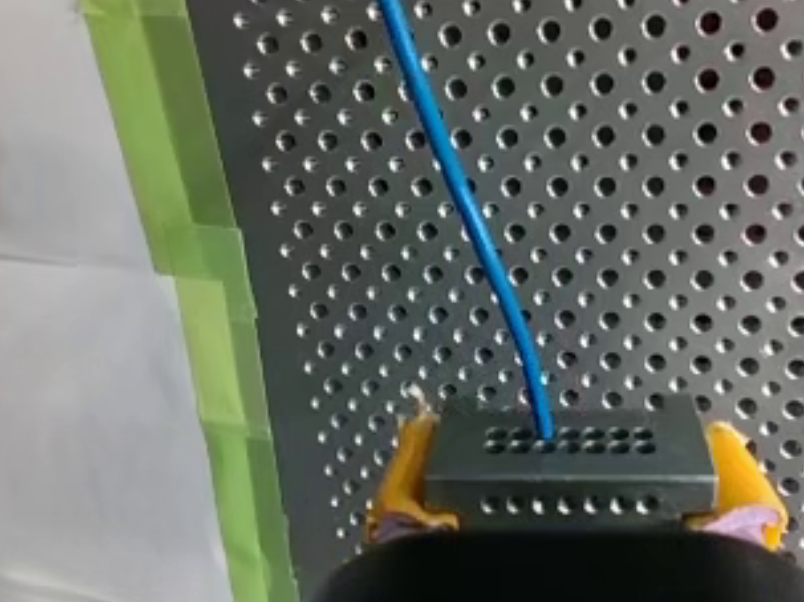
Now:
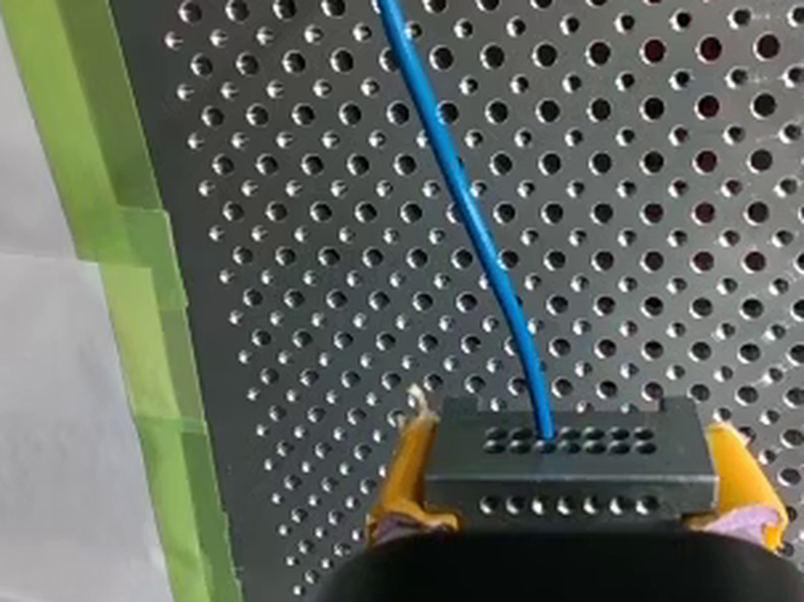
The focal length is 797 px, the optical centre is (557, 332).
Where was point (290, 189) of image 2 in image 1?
[357, 209]
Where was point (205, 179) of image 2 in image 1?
[277, 199]
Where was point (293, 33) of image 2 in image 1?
[364, 63]
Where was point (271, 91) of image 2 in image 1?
[342, 118]
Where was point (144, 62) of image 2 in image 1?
[223, 90]
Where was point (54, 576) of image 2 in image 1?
[119, 574]
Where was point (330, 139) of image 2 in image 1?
[396, 163]
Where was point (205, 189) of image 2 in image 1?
[277, 209]
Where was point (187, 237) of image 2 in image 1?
[258, 253]
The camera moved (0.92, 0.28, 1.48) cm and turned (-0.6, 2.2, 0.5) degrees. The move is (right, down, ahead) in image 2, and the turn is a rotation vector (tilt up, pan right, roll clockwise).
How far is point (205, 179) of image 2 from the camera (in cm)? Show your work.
In image 1: (277, 199)
Lens distortion: small
Without the rotation = (277, 199) rotated by (0.6, -2.2, -0.5) degrees = (240, 191)
Disparity in x = 240 - 205 = 35 px
Pixels from centre = 240 - 557 = -317 px
Depth = (focal length * move right - pixels from centre * move ahead) / disparity = (797 * 0.92 - (-317) * 1.48) / 35 = (733.24 - (-469.16)) / 35 = 1202.4 / 35 = 34.4 cm
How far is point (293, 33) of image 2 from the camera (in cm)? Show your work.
In image 1: (364, 63)
Lens distortion: small
Without the rotation = (364, 63) rotated by (0.6, -2.2, -0.5) degrees = (328, 53)
Disparity in x = 328 - 293 = 35 px
Pixels from centre = 328 - 557 = -229 px
Depth = (focal length * move right - pixels from centre * move ahead) / disparity = (797 * 0.92 - (-229) * 1.48) / 35 = (733.24 - (-338.92)) / 35 = 1072.16 / 35 = 30.6 cm
